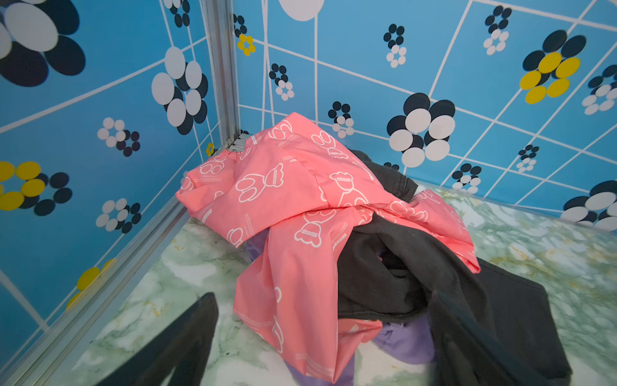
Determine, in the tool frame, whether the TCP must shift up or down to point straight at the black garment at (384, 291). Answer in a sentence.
The gripper should go down.
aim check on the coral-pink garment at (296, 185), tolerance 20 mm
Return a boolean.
False
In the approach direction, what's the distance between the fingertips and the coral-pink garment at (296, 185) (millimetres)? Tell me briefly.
182 mm or so.
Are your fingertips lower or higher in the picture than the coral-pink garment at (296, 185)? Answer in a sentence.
In the picture, the fingertips appear lower than the coral-pink garment at (296, 185).
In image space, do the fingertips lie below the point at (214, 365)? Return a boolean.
False.
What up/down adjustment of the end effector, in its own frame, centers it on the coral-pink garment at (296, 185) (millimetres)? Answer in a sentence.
You'd move 41 mm down.
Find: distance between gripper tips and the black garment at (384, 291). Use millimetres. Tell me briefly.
My estimate: 196 mm.
